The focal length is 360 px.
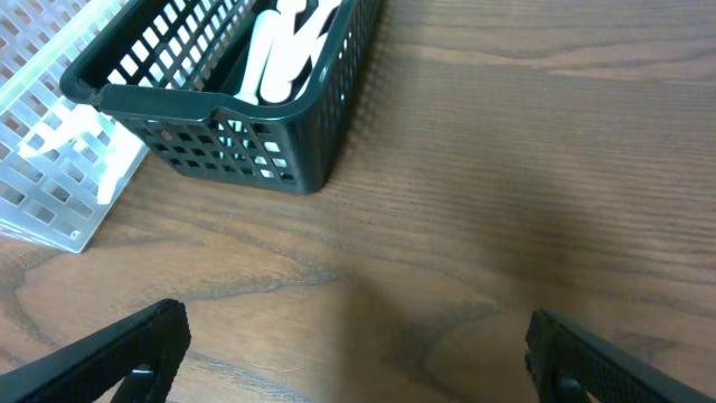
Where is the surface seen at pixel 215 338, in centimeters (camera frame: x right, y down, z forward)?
(-7.2, 7.1, 18.6)

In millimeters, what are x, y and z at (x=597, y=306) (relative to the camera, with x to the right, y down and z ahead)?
(120, 52, 178)

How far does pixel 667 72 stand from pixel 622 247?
0.506 ft

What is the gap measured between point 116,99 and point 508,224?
203 millimetres

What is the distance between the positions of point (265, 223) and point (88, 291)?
0.106 metres

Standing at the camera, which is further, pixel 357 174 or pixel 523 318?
pixel 357 174

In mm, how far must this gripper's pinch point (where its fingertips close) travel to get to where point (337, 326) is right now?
94

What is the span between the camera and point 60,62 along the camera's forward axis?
0.593 ft

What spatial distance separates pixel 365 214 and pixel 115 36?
0.168m

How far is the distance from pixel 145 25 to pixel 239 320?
17.8cm

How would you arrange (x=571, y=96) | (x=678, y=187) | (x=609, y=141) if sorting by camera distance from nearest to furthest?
(x=678, y=187) < (x=609, y=141) < (x=571, y=96)

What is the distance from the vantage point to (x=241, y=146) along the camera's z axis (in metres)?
0.177

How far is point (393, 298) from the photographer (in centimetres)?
18.9

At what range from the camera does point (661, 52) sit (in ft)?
0.872

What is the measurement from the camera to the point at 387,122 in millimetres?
251

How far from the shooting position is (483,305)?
7.19 inches

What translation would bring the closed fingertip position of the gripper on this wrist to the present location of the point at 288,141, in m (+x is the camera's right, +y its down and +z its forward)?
(-0.030, -0.061, 0.070)

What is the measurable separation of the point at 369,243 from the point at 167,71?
16.8 cm

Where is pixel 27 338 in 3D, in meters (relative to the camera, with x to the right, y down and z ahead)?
(-0.176, 0.075, 0.194)

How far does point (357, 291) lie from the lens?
0.630ft

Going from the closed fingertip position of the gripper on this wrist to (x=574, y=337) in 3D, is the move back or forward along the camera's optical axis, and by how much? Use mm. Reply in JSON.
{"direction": "back", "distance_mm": 18}

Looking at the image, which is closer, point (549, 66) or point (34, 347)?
point (34, 347)

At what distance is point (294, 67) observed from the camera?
0.279 metres

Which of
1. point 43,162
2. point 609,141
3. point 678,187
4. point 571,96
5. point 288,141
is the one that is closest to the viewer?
point 288,141

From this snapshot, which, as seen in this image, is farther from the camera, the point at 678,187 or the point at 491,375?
the point at 678,187

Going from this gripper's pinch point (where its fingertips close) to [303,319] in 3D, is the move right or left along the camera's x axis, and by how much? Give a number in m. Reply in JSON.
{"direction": "left", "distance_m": 0.026}

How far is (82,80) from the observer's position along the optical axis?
17.5 cm
